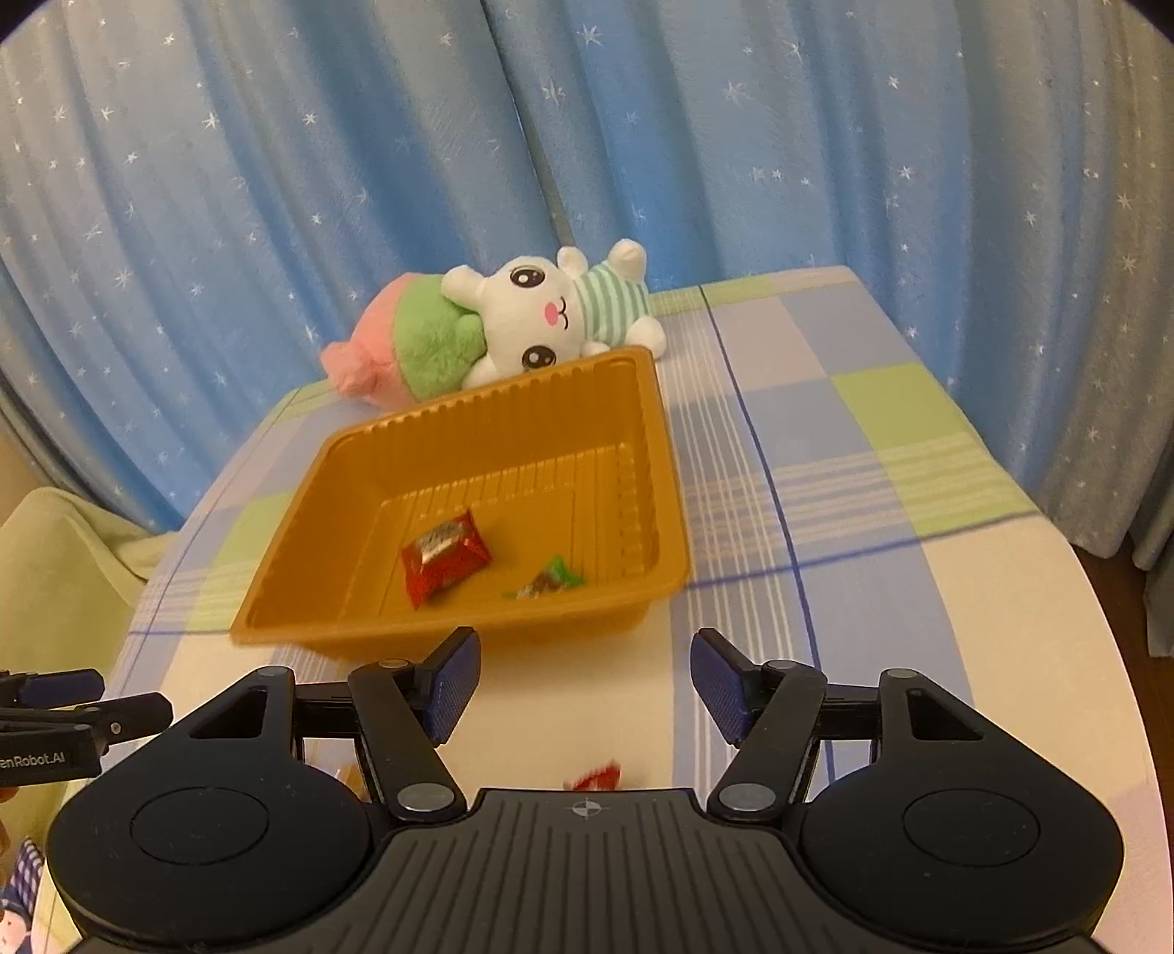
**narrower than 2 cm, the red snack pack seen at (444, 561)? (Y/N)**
N.

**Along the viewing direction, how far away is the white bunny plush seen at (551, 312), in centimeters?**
Looks like 45 cm.

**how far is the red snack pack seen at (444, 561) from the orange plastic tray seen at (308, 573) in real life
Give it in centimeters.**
Looks like 11 cm.

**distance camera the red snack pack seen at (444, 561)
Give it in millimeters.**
About 335 mm.

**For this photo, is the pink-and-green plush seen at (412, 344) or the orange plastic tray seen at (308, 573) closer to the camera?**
Looks like the orange plastic tray.

